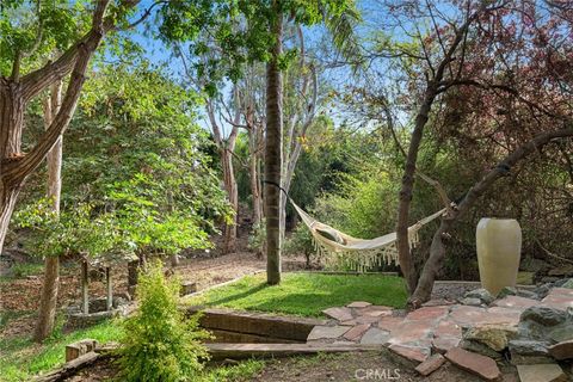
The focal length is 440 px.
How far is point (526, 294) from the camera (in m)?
3.170
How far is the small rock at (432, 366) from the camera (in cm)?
215.4
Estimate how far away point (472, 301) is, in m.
3.066
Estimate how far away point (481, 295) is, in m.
3.184
